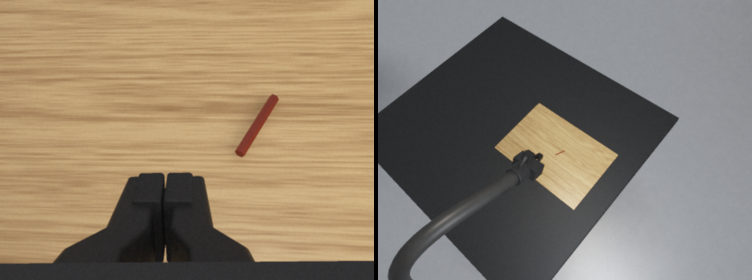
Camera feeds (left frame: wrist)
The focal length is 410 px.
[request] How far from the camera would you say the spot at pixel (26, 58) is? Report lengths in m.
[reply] ~0.260 meters
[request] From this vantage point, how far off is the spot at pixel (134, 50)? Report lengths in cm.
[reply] ~25.5 centimeters
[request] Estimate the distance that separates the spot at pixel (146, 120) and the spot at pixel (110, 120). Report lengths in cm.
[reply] ~2.0 centimeters
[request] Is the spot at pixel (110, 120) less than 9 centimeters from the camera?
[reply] nope
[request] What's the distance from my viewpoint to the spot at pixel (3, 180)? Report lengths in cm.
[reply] ~20.8 centimeters
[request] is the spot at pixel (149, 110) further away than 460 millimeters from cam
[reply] nope
